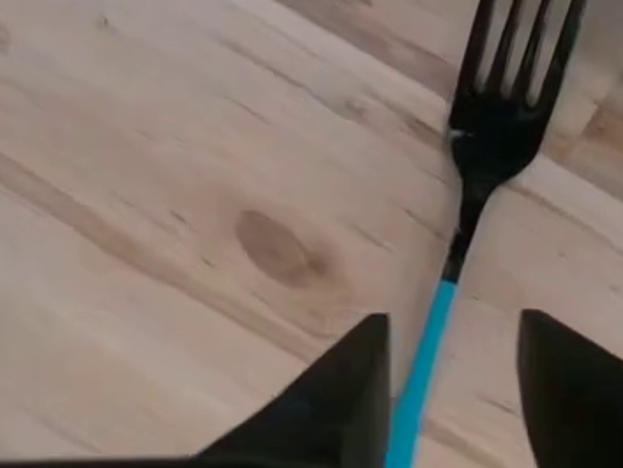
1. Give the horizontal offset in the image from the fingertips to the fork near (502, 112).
right: 1.8 centimeters
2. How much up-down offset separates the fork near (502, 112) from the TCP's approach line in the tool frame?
up: 3.4 centimeters
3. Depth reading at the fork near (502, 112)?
approx. 15.3 centimeters
